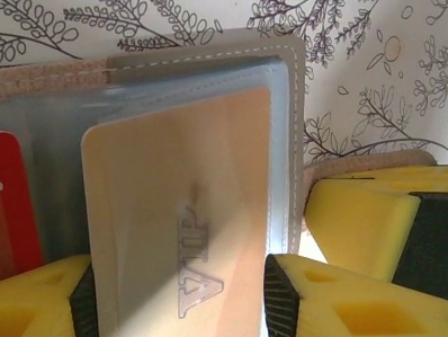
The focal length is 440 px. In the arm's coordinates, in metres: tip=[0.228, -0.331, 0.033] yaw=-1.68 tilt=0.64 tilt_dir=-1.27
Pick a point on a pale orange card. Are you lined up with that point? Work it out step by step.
Pale orange card: pixel (177, 177)
Going straight down, the gripper lands at: (174, 265)
Error right in the picture ~ 0.001 m
Error up in the picture ~ 0.020 m
Picture right, in the arm's axes = (cos(yaw), sin(yaw)) = (cos(-1.68), sin(-1.68)) = (-0.109, -0.994)
Picture up, in the arm's axes = (-sin(yaw), cos(yaw)) = (0.994, -0.109)
Move = error right * picture right + error up * picture up = 0.001 * (-0.109, -0.994) + 0.020 * (0.994, -0.109) = (0.020, -0.003) m
New position = tip + move = (0.228, -0.331) + (0.020, -0.003) = (0.248, -0.334) m
Distance to move = sqrt(0.020**2 + (-0.003)**2) = 0.02022 m
Lined up (within 0.02 m)? 0.02022 >= 0.02, so no
